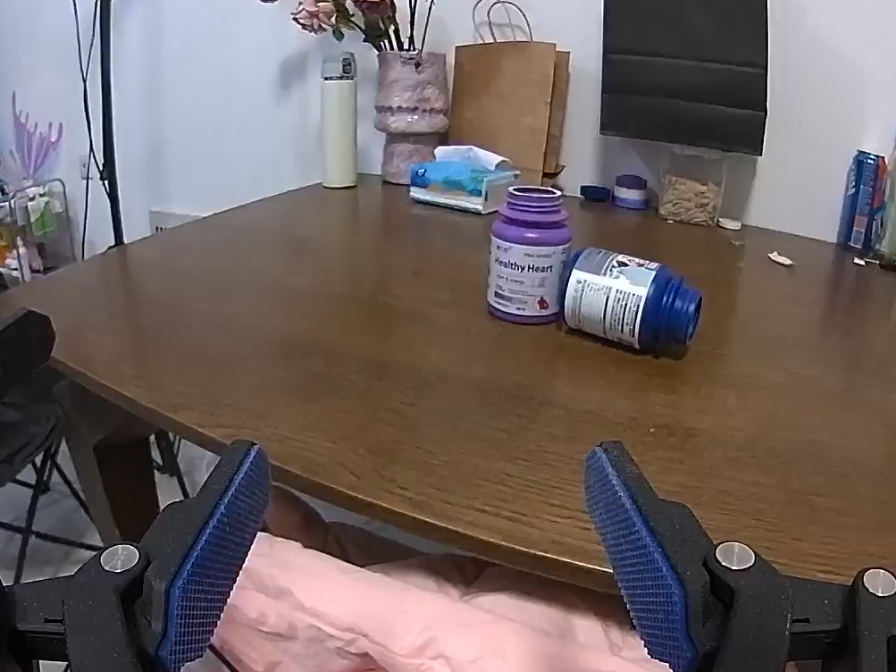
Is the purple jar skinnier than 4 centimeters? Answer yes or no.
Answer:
no
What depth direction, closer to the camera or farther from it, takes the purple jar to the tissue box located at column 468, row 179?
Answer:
farther
